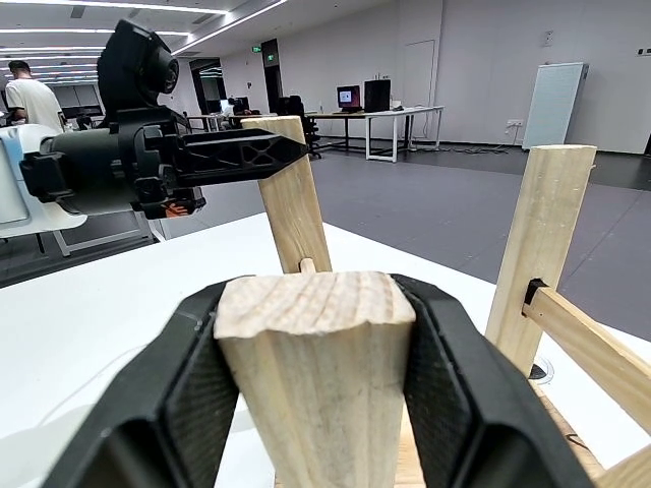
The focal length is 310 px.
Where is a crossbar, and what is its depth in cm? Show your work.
Position in the image: (585, 329)
Endpoints: (585, 371), (616, 339)
Apparent size = sqrt((616 - 585)**2 + (371 - 339)**2) = 45 px
Actual size ~ 2.3 cm
Distance = focal length * actual size / apparent size = 310 * 2.3 / 45 = 15.8 cm
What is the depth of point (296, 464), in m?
0.09
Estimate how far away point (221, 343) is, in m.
0.07
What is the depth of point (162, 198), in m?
0.17
